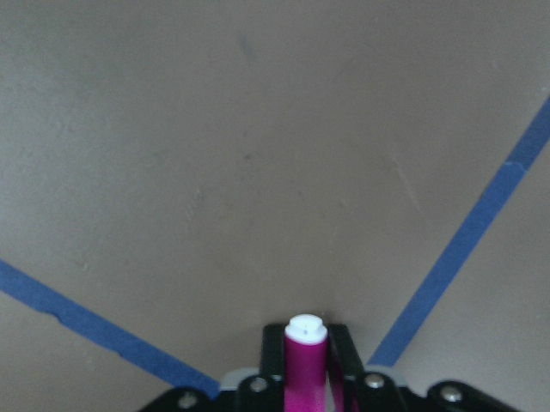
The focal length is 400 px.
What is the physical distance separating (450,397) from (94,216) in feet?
0.409

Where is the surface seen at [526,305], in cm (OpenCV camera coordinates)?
(9.9, 4.0, 15.8)

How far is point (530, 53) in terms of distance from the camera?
0.475ft

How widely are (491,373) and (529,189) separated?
0.076m

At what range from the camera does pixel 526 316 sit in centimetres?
15.9

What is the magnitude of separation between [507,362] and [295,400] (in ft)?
0.292

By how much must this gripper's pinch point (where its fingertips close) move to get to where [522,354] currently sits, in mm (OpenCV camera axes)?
(88, 3, 1)

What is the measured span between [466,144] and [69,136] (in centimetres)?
14.2

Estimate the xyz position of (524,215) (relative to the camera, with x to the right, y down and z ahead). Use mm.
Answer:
(95, 3, 153)

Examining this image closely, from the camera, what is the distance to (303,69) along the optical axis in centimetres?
14.0

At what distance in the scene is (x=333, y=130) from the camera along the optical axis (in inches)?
5.64

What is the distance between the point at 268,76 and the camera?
0.139 metres

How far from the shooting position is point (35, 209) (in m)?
0.139

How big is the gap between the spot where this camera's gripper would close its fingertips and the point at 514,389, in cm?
8.8

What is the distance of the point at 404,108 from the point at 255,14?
0.202 feet

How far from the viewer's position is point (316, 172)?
14.5 cm

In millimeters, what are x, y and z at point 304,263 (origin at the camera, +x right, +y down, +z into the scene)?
(10, 21, 149)

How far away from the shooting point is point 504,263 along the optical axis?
0.155 metres

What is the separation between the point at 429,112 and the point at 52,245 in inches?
5.63

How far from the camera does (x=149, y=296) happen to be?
0.147m

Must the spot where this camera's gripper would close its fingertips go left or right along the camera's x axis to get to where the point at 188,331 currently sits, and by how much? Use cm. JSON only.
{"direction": "left", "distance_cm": 4.5}
